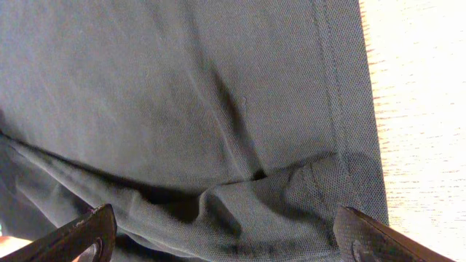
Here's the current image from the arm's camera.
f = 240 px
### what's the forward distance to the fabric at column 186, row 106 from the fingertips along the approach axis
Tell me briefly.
About 3.0 inches along the axis.

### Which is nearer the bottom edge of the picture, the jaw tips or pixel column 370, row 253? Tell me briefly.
Pixel column 370, row 253 is nearer the bottom of the picture than the jaw tips.

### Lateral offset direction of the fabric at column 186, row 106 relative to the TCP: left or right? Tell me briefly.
That's left.

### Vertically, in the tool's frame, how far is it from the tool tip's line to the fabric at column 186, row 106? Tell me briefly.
Looks like 0.8 inches up.

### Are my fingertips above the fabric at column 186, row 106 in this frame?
No.

